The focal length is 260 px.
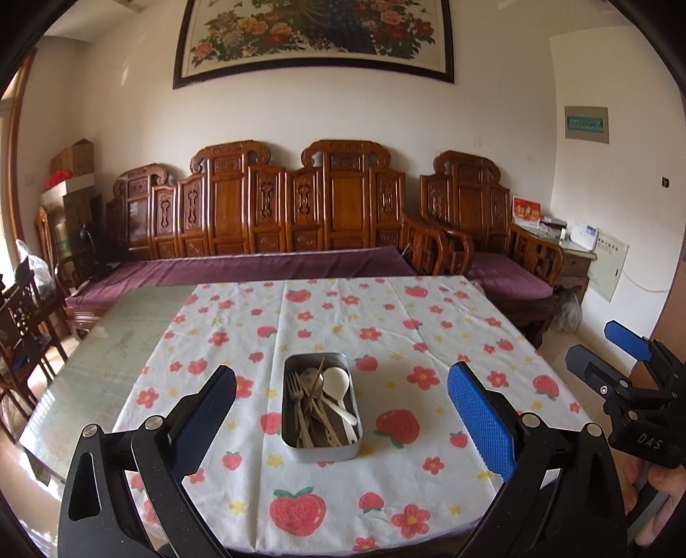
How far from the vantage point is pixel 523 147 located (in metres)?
1.423

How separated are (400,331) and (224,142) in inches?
58.77

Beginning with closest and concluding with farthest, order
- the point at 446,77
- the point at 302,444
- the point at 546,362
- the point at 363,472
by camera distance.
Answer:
the point at 363,472 → the point at 302,444 → the point at 546,362 → the point at 446,77

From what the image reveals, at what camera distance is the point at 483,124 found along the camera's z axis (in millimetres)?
1355

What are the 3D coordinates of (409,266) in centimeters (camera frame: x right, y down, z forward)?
(34.6, -13.3, 133.0)

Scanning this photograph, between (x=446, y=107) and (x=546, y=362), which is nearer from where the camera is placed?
(x=546, y=362)

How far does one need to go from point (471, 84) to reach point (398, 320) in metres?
1.737

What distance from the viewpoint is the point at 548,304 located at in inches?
45.20

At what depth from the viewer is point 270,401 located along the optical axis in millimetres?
466

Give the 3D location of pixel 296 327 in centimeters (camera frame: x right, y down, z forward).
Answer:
(-12.0, 9.2, 68.1)

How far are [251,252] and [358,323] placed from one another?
1.041 metres

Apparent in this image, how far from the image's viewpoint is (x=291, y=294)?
83.6 cm

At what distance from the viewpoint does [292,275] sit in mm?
1211

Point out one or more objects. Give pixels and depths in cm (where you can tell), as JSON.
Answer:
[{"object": "pale fork", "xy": [296, 386], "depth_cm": 47.4}, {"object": "metal tin", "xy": [320, 447]}, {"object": "strawberry-print tablecloth", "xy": [386, 335], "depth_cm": 65.6}, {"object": "white spoon", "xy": [337, 382], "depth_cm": 49.0}, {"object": "carved wooden sofa", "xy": [279, 223], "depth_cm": 147.3}, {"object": "side cabinet", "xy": [575, 253]}]

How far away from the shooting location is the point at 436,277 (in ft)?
3.175

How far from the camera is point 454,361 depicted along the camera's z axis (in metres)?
0.566

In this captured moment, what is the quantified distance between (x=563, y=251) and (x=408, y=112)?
4.046 ft

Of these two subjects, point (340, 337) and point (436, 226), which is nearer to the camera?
point (340, 337)
